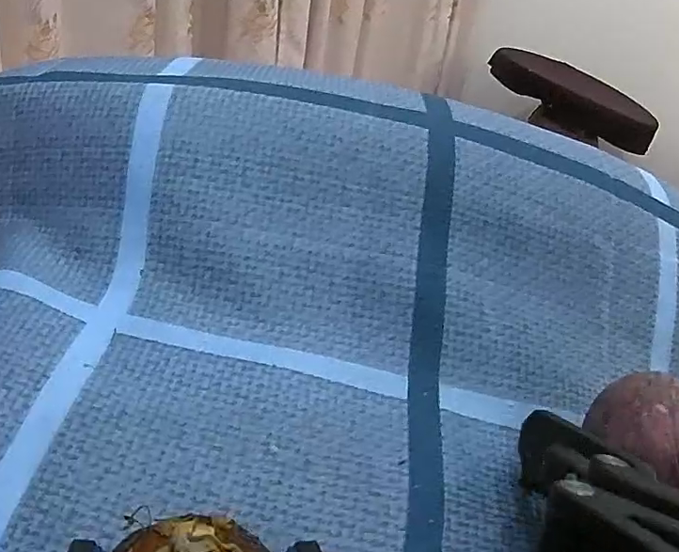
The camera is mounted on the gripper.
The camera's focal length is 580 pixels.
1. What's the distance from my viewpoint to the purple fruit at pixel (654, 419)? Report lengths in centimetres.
It's about 13.5 cm away.
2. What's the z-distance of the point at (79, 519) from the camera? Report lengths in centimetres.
The camera is 11.6 cm from the point at (79, 519).
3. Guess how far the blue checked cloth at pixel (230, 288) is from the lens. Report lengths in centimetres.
Its depth is about 19.4 cm.
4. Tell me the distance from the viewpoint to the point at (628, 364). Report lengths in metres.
0.206 m.
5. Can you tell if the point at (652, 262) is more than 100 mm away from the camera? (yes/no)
Yes.
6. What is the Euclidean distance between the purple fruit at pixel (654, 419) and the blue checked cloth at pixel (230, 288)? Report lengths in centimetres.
They're about 13.8 cm apart.
